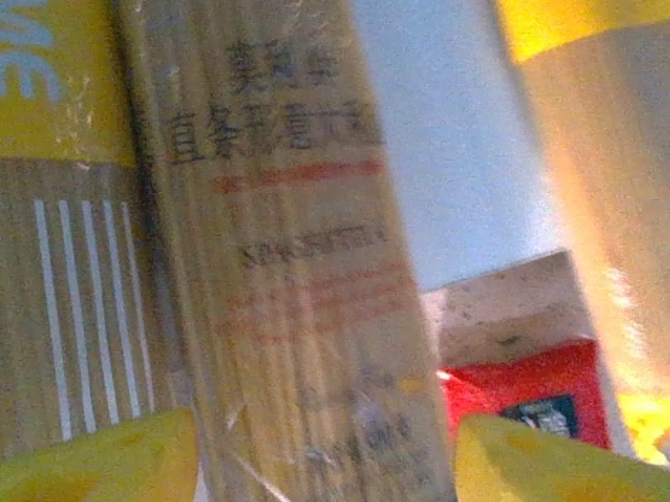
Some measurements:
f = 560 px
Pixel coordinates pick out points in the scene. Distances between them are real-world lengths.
[INFO] est. distance the point at (90, 223) to the point at (377, 418): 92 mm.
[INFO] shallower of the point at (46, 327) and the point at (377, 418): The point at (46, 327).
[INFO] the point at (300, 455) distance to camera: 146 mm.
[INFO] the point at (81, 142) camera range: 136 mm.
